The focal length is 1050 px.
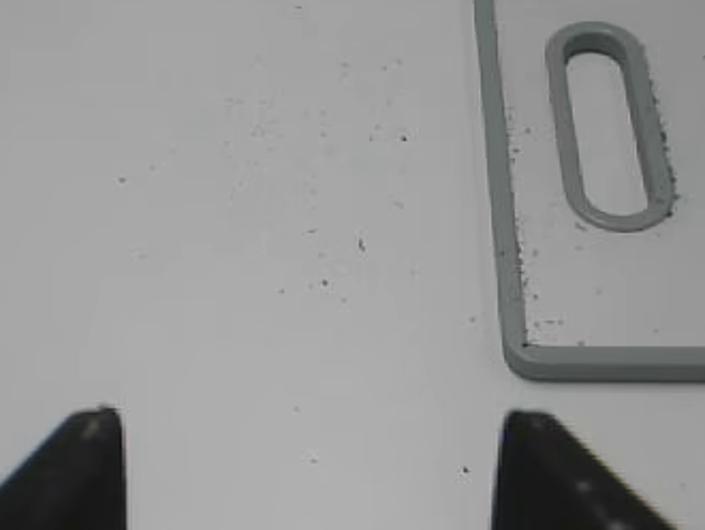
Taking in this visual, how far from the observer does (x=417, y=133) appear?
437 mm

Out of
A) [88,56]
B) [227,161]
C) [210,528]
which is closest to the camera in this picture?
[210,528]

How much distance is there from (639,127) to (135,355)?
218 mm

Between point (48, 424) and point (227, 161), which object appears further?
point (227, 161)

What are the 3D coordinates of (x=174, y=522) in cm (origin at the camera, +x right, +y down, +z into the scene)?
(-5.9, 8.4, 34.7)

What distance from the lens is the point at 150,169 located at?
0.434 meters

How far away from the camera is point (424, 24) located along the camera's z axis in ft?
1.552

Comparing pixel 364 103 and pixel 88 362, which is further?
pixel 364 103

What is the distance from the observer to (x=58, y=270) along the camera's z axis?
0.407 metres

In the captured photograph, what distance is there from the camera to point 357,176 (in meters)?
0.425

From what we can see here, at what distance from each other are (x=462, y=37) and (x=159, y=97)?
0.452ft

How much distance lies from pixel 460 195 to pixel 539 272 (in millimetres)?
48

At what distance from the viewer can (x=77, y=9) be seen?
49.3 cm

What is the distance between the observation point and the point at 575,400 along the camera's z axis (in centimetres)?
36.6

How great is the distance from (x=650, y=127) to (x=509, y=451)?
13.24 inches

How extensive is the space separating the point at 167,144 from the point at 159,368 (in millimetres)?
108

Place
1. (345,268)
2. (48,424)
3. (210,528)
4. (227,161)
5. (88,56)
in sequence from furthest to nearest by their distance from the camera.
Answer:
(88,56)
(227,161)
(345,268)
(48,424)
(210,528)

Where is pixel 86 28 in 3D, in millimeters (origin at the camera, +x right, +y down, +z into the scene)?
(-126, -112, 486)

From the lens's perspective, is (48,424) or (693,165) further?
(693,165)

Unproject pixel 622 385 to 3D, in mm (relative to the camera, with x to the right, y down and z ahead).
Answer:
(92, 41, 368)

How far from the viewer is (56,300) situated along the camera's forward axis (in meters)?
0.399

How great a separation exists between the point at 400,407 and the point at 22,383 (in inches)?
5.40

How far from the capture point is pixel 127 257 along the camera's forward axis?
1.341ft
